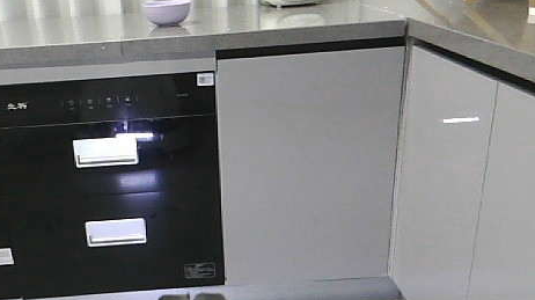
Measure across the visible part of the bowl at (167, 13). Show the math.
Physical size ~ 11.2 cm
Opposite edges: (145, 13), (188, 13)
Size in the image = 188 - 145 = 43 px
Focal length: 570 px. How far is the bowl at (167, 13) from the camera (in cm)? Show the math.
Distance = focal length * physical size / size in the image = 570 * 11.2 / 43 = 148.5 cm
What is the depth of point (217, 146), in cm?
147.7
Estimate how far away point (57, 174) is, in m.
1.501
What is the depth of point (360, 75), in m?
1.405
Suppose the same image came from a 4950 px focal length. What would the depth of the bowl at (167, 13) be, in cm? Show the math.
Distance = focal length * physical size / size in the image = 4950 * 11.2 / 43 = 1289.3 cm
